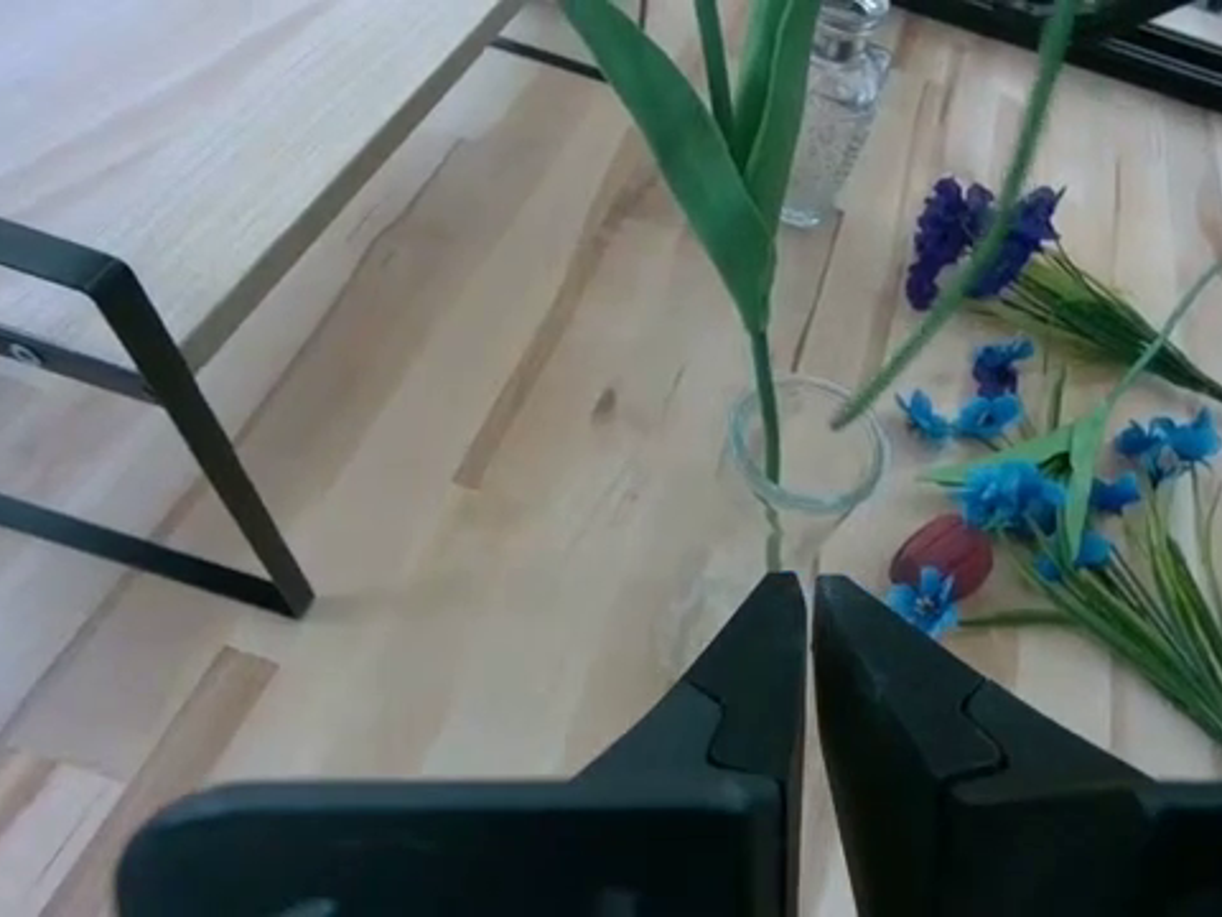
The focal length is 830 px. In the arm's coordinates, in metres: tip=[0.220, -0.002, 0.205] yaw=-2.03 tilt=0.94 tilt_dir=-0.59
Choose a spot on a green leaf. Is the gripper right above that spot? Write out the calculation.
Green leaf: at (681, 131)
Where the gripper would land: (657, 855)
Offset right in the picture: about -0.021 m (as if seen from straight overhead; perspective puts the point's pixel right of the landing spot)
Offset up in the picture: about 0.099 m
Picture right, in the arm's axes = (cos(yaw), sin(yaw)) = (cos(-2.03), sin(-2.03)) = (-0.443, -0.896)
Picture up, in the arm's axes = (-sin(yaw), cos(yaw)) = (0.896, -0.443)
Move = offset right * picture right + offset up * picture up = -0.021 * (-0.443, -0.896) + 0.099 * (0.896, -0.443) = (0.098, -0.025) m
Goal = tip + move = (0.220, -0.002) + (0.098, -0.025) = (0.318, -0.027) m
Distance to move = sqrt(0.098^2 + (-0.025)^2) = 0.101 m
Lined up (within 0.02 m)? 0.101 >= 0.02, so no
